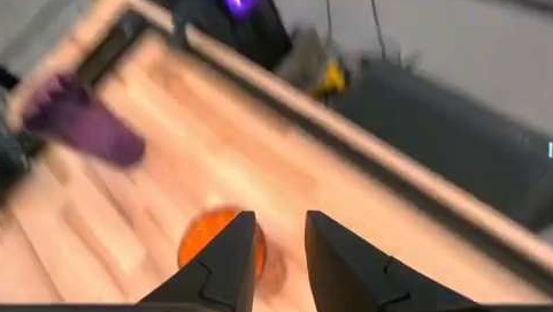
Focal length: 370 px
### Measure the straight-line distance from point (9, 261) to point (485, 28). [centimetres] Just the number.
158.5

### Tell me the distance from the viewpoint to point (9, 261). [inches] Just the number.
22.1

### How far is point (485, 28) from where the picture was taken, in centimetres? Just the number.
140.0

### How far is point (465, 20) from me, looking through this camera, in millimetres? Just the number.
1437

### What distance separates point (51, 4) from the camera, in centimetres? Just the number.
218.3

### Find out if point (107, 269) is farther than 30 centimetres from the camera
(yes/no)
Yes.

